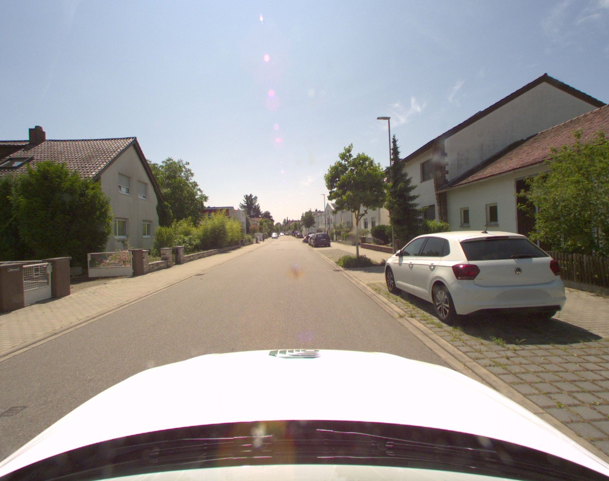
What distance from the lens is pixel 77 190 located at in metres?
12.8

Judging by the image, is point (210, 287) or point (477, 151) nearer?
point (210, 287)

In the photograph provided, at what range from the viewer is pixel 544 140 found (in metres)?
13.9

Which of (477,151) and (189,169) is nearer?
(477,151)

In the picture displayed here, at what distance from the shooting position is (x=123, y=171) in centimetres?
1939

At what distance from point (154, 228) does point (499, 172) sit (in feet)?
75.0

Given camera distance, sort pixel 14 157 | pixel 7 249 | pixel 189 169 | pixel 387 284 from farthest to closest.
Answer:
pixel 189 169, pixel 14 157, pixel 7 249, pixel 387 284

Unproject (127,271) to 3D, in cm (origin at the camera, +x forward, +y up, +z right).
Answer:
(1214, -123, -716)

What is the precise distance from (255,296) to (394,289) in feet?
11.0

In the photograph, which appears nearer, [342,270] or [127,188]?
[342,270]

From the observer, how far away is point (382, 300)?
682cm

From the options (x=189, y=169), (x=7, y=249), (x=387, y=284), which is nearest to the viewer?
(x=387, y=284)

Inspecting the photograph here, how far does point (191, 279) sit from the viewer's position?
1113 cm

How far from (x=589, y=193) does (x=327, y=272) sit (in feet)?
24.4

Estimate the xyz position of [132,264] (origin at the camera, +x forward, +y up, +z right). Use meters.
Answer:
(12.16, -0.94, -6.96)

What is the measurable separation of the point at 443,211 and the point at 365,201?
6.50m

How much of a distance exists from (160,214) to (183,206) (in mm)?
6200

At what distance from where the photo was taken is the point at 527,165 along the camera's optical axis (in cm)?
1145

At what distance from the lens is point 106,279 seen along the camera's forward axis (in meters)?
11.9

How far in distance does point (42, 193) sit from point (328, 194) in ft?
39.3

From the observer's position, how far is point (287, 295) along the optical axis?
24.3 feet

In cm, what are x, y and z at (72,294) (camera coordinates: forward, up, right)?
(857, -152, -666)

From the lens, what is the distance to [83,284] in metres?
10.7
